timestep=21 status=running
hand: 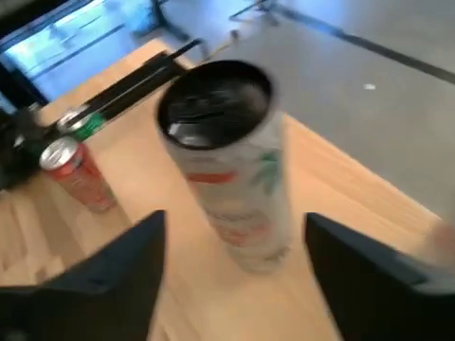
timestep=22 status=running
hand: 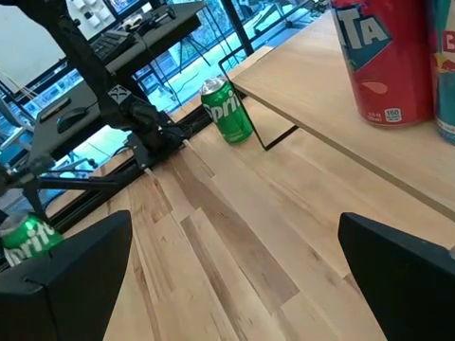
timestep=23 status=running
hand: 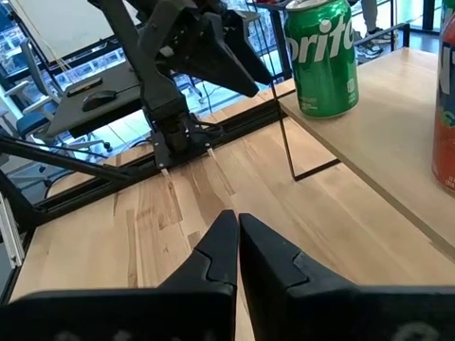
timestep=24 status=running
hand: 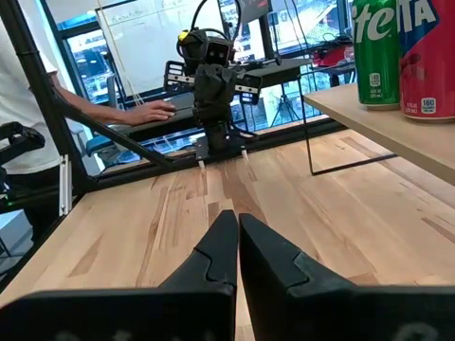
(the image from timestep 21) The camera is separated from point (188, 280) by 25 centimeters.
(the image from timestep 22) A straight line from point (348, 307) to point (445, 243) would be 12 centimeters long.
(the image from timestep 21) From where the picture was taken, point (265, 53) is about 204 centimeters away.
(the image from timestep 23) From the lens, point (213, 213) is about 51 centimeters away.
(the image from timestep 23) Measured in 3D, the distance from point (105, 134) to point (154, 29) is 284 centimeters.
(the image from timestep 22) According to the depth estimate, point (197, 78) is 321 centimeters from the camera.
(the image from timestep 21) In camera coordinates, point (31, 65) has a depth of 256 centimeters.
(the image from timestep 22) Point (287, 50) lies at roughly 45 centimeters from the camera.
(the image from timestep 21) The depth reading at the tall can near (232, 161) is 14 centimeters.
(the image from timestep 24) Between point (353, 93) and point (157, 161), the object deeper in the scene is point (157, 161).
